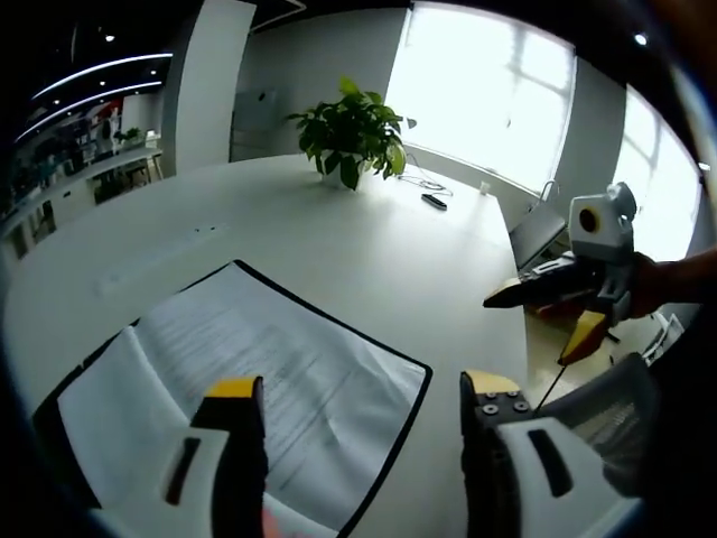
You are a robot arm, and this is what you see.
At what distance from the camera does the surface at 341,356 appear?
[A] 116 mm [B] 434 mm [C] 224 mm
[C]
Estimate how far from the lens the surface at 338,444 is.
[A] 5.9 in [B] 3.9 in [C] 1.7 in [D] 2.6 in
[A]
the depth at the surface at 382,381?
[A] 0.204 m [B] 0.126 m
[A]
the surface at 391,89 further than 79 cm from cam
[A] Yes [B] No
[A]
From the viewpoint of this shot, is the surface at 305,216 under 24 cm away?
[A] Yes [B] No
[B]
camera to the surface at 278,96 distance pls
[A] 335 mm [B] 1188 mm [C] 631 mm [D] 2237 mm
[D]
